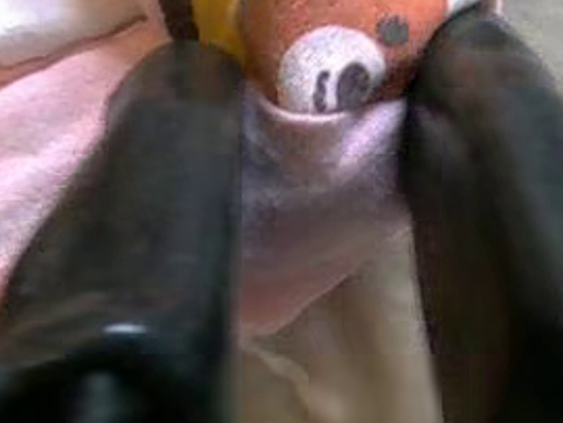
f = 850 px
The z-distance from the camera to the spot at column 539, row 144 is 6.7 centimeters.
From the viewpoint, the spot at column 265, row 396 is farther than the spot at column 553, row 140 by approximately 8.4 centimeters.
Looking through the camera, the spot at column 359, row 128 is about 8.4 centimeters away.
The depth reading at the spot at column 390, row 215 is 9.8 centimeters.
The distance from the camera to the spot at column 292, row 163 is 8.5 centimeters.
